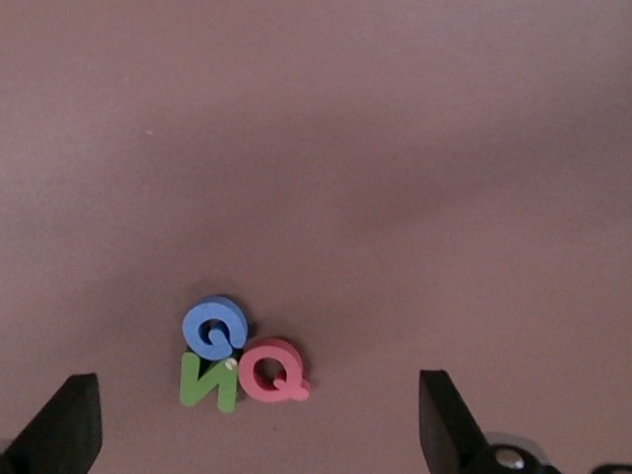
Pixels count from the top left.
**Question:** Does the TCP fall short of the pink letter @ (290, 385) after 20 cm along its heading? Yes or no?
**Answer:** no

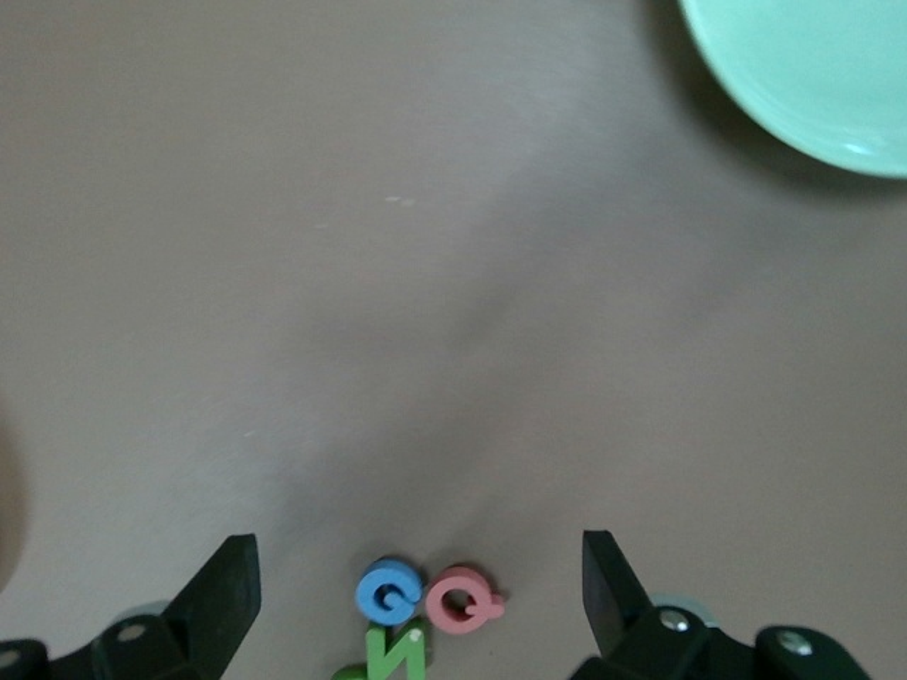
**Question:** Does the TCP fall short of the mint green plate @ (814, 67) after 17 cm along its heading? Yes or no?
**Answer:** no

